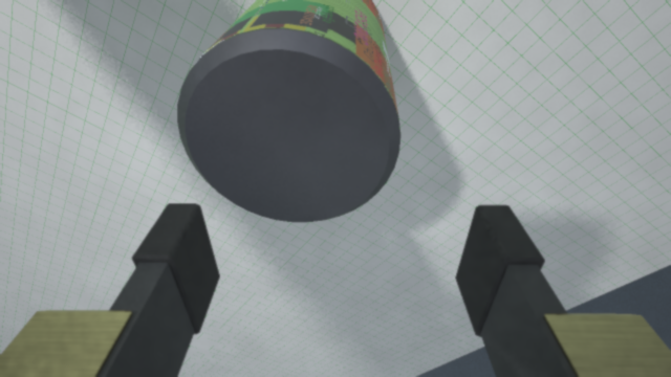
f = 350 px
Given the can at (295, 110) and the spot at pixel (429, 324), return the one closer to the camera. Return JSON.
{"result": "can at (295, 110)"}
How far is the spot at pixel (25, 300) beyond the spot at pixel (328, 225) as seen from the camera? Give it in millimetres. Return JSON.
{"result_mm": 107}
At what distance from the camera does the spot at pixel (512, 146) appear? Give it in millimetres. Return JSON.
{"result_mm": 234}
In this picture, how far from the camera is the spot at pixel (560, 256)? Give it in millimetres. Return JSON.
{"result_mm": 303}
Need depth of the spot at pixel (0, 8) from the camera. Give it in millimetres. Return JSON.
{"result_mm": 195}
Work out how far the spot at pixel (303, 113) is from the camera's viewpoint. Give it in millimetres. Return JSON.
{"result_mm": 104}
Could you tell me how far apart the spot at pixel (328, 225) and the can at (295, 110) really are? Give it in millimetres. Return JSON.
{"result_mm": 198}
